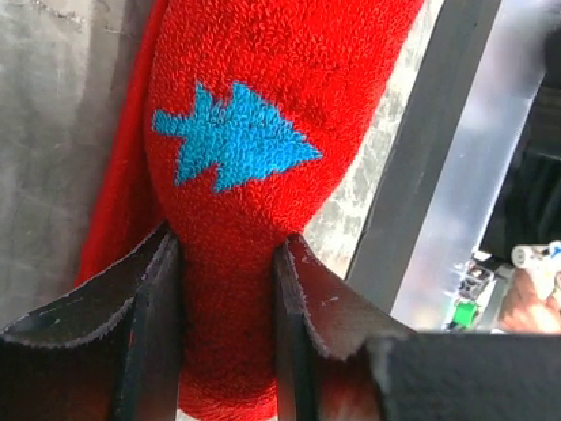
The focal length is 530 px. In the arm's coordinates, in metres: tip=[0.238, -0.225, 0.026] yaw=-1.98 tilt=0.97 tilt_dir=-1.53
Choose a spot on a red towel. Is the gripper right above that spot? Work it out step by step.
Red towel: pixel (283, 11)
Where the gripper would land: (175, 199)
Error right in the image ≈ -0.003 m
Error up in the image ≈ 0.063 m
Image right, in the arm's axes = (cos(yaw), sin(yaw)) = (cos(-1.98), sin(-1.98)) = (-0.398, -0.917)
Image up, in the arm's axes = (-sin(yaw), cos(yaw)) = (0.917, -0.398)
Move = error right × image right + error up × image up = -0.003 × (-0.398, -0.917) + 0.063 × (0.917, -0.398) = (0.059, -0.022) m
Target = tip + move = (0.238, -0.225) + (0.059, -0.022) = (0.297, -0.247) m
Length of the move = √(0.059² + (-0.022)²) = 0.063 m
Lined up (within 0.02 m)? 0.063 ≥ 0.02, so no
